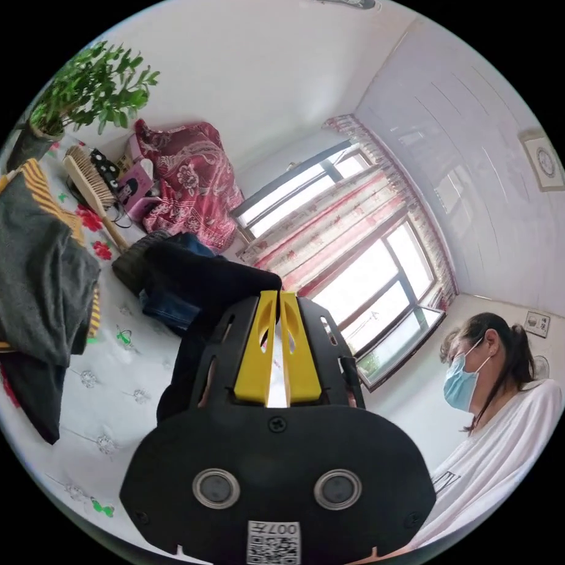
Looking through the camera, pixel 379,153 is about 67 in away.
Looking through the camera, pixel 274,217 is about 80 in away.
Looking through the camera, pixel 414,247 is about 81 in away.
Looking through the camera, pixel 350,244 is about 71 in away.
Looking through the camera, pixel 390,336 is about 80 in away.
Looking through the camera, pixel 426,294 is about 81 in away.
